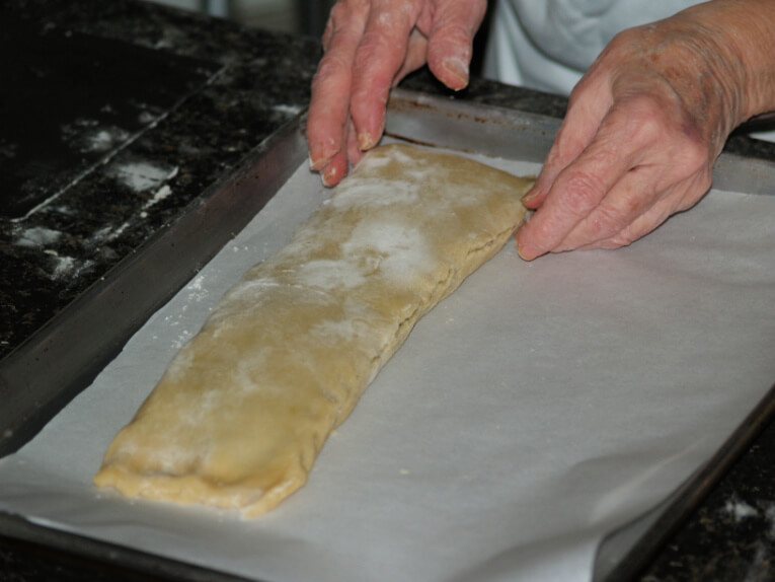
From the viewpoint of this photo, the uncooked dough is 75.9 cm away.
